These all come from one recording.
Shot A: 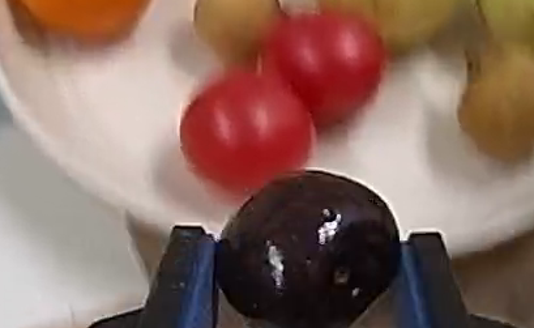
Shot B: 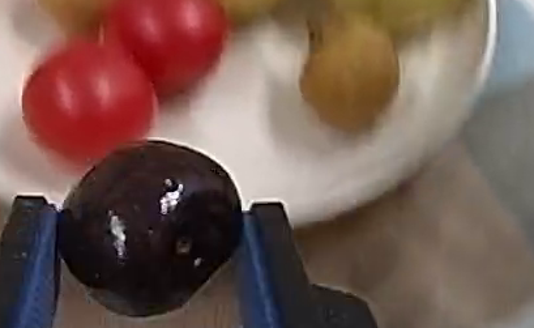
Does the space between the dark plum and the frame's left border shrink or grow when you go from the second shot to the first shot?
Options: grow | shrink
grow
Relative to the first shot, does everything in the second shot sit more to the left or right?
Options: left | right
left
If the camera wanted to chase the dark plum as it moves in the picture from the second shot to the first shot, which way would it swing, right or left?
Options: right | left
right
